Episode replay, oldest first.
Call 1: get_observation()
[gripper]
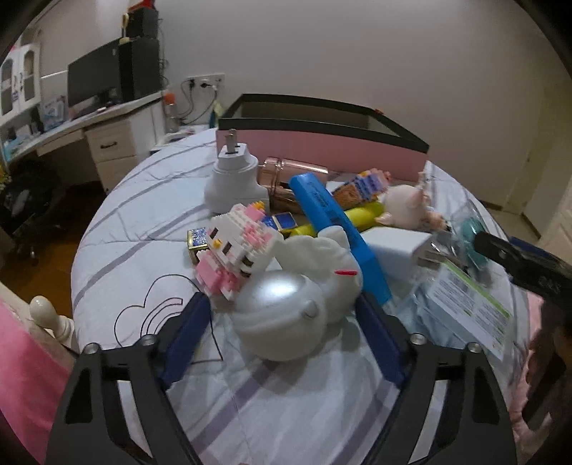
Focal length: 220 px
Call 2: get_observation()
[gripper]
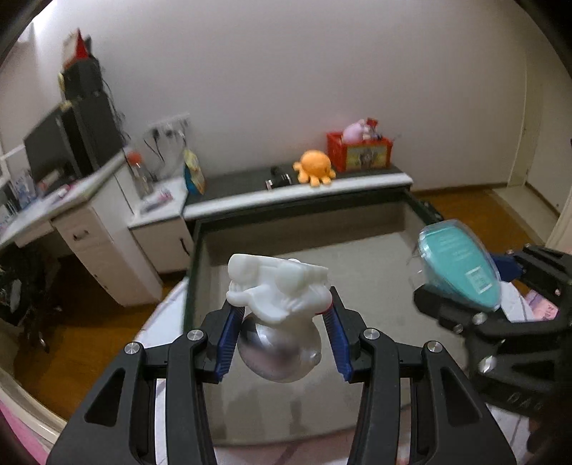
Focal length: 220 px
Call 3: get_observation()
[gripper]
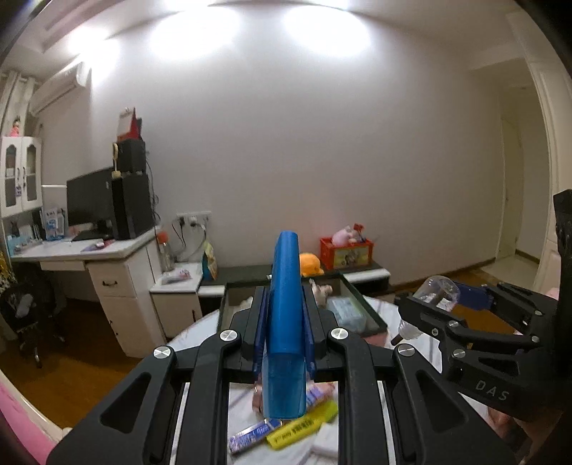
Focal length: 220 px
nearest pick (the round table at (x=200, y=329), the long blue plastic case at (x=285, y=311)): The long blue plastic case.
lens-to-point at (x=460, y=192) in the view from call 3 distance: 162.5cm.
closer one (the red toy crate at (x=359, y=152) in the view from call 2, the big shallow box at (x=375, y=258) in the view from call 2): The big shallow box.
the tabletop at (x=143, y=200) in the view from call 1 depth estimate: 18.3cm.
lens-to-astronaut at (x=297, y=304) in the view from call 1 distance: 8.1cm.
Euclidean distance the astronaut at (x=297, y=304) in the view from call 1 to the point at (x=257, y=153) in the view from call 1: 20.1cm.
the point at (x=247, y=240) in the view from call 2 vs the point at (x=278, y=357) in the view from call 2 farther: The point at (x=247, y=240) in the view from call 2.
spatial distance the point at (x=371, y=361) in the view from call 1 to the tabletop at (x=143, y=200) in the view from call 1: 22.5cm.
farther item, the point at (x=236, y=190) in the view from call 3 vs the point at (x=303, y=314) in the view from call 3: The point at (x=236, y=190) in the view from call 3.
